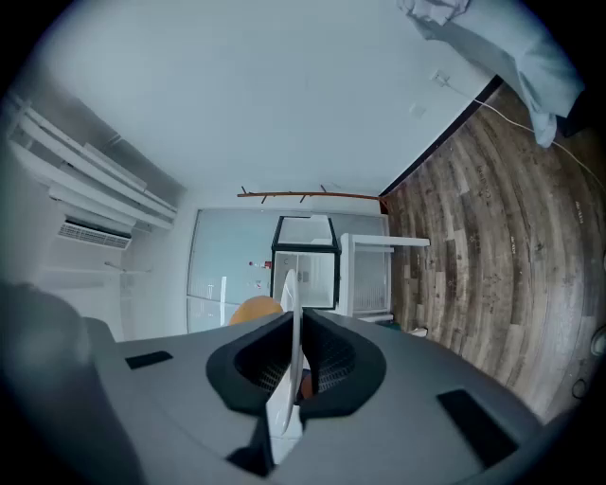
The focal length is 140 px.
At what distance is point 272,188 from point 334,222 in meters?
0.784

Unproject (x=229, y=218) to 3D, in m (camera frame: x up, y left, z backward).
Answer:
(0.241, 0.805, -1.474)

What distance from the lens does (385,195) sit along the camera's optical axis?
1482mm

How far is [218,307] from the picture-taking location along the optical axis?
1.316 m

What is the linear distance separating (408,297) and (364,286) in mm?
450

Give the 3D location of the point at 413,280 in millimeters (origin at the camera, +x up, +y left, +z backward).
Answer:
(-356, -968, -1044)

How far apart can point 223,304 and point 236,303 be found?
0.144 meters

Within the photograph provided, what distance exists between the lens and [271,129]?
2.605ft

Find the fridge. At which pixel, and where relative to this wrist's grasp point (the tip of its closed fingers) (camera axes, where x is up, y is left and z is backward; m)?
(306,267), offset (-0.164, -0.037, -1.008)

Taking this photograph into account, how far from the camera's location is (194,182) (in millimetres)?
1359

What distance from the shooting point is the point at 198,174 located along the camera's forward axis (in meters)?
1.226

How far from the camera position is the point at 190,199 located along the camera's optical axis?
58.37 inches

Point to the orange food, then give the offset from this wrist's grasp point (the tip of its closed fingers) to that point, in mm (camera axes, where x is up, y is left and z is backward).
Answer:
(251, 308), offset (-9, 40, -13)

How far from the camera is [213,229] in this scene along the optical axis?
1.448 meters

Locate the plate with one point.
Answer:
(297, 346)

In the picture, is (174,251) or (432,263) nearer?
(432,263)

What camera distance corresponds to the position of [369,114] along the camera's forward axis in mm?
627

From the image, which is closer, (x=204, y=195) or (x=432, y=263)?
(x=432, y=263)

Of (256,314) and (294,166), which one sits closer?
(256,314)

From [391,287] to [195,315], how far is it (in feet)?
7.172
